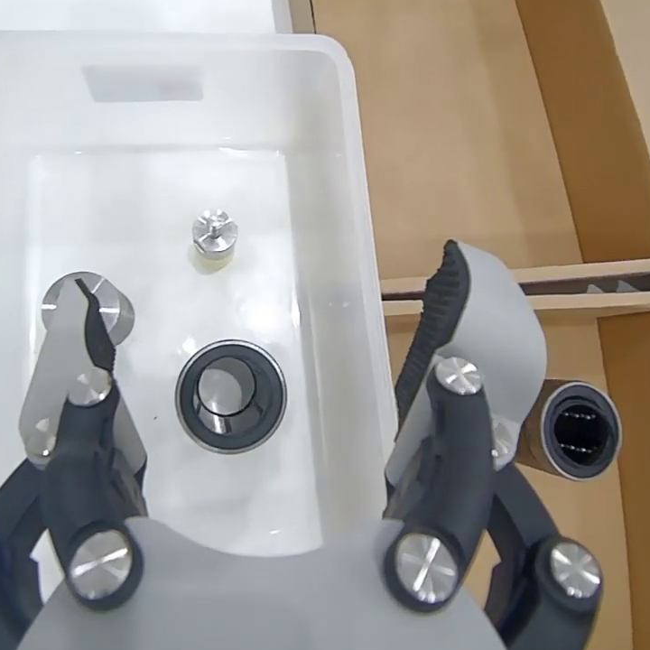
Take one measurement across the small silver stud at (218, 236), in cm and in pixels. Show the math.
Physical size: about 2.4 cm
Edges: (192, 236), (236, 236)
Size in pixels = 236 - 192 = 44 px
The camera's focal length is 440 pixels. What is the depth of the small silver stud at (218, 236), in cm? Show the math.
Distance = focal length * physical size / size in pixels = 440 * 2.4 / 44 = 24.0 cm
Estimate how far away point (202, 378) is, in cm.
21.2
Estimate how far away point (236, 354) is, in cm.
20.7
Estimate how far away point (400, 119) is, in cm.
32.5
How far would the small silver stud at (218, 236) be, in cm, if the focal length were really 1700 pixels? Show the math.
Distance = focal length * physical size / size in pixels = 1700 * 2.4 / 44 = 92.7 cm
